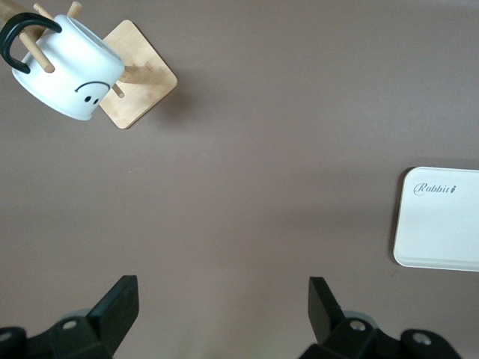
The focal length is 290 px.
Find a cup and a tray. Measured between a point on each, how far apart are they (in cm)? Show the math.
Cup: at (71, 71), depth ≈ 32.2 cm
Tray: at (441, 221), depth ≈ 62.1 cm
Gap across the image ≈ 65.6 cm
Depth gap = 62.1 - 32.2 = 29.9 cm
Total distance = √(gap across the image² + depth gap²) = √(65.6² + 29.9²) = 72.1 cm
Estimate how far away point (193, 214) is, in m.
0.637
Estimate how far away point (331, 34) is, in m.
0.576
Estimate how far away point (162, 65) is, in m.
0.588
